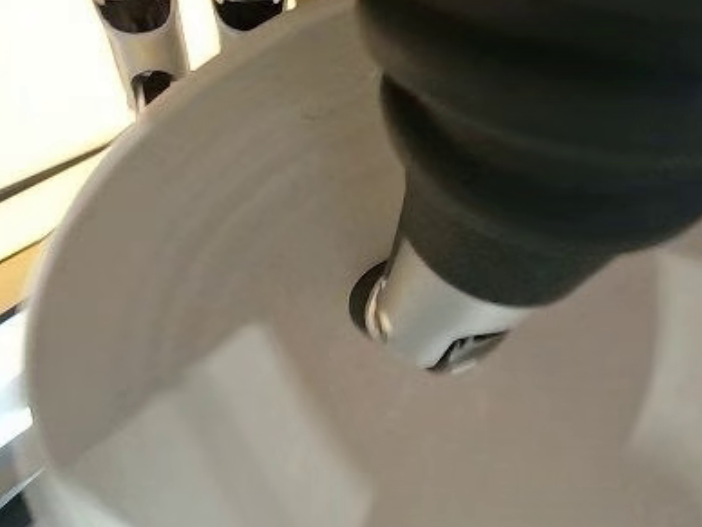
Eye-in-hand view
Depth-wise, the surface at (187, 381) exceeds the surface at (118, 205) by 37 mm.
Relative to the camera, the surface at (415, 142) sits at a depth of 75 mm.
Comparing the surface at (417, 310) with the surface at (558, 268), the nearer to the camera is the surface at (558, 268).
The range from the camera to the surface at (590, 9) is 54 mm.
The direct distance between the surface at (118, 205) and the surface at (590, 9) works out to 94 mm.
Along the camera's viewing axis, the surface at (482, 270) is 82 mm out.
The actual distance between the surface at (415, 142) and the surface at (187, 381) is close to 104 mm.
